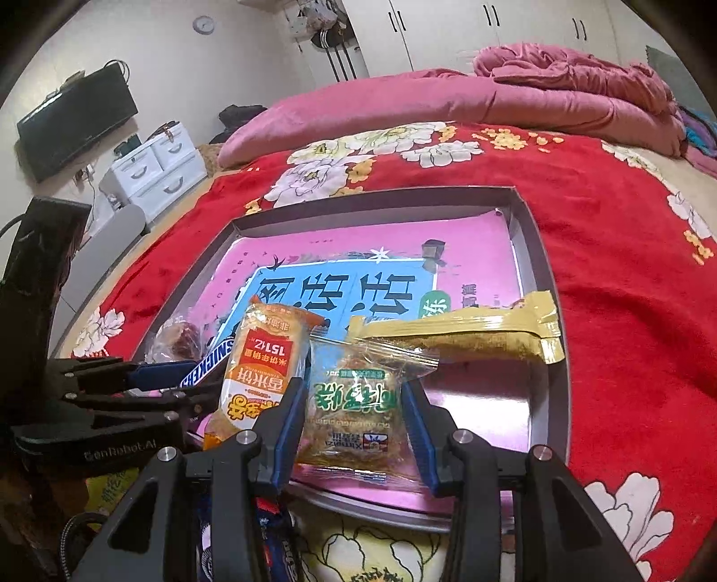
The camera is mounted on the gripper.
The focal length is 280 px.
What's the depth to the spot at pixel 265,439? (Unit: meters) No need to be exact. 0.08 meters
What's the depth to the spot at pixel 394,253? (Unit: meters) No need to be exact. 0.21 meters
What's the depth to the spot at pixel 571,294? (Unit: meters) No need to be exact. 0.14 meters
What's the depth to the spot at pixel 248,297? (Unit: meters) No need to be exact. 0.23 meters
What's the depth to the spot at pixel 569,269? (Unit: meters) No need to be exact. 0.15 meters
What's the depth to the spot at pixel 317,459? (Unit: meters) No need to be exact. 0.11 meters
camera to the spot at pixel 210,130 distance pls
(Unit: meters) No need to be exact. 1.61 meters
